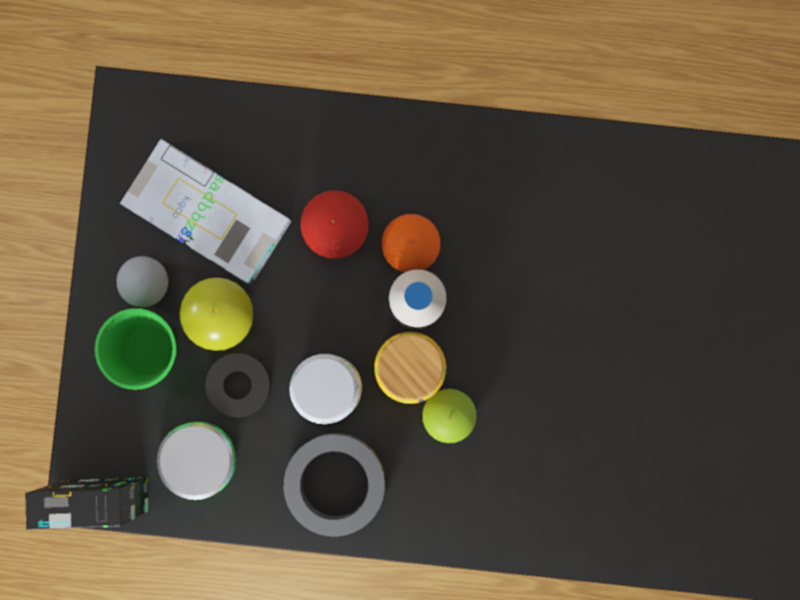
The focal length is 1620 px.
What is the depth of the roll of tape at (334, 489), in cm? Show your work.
True span: about 11.2 cm
Edges: (334, 433), (334, 535)
Span in the image = 535 - 433 = 102 px
Distance = focal length * true span / span in the image = 1620 * 11.2 / 102 = 177.9 cm
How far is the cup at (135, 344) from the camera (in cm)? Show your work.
True span: about 8.6 cm
Edges: (135, 309), (135, 388)
Span in the image = 388 - 309 = 79 px
Distance = focal length * true span / span in the image = 1620 * 8.6 / 79 = 176.4 cm
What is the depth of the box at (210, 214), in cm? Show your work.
True span: about 17.3 cm
Edges: (140, 171), (271, 252)
Span in the image = sqrt((271 - 140)^2 + (252 - 171)^2) = 154 px
Distance = focal length * true span / span in the image = 1620 * 17.3 / 154 = 182.0 cm
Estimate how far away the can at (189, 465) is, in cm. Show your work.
True span: about 8.6 cm
Edges: (168, 487), (223, 432)
Span in the image = sqrt((223 - 168)^2 + (487 - 432)^2) = 78 px
Distance = focal length * true span / span in the image = 1620 * 8.6 / 78 = 178.6 cm
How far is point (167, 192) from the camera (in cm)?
181.8
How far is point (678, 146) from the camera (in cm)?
185.5
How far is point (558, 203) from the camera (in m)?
1.85
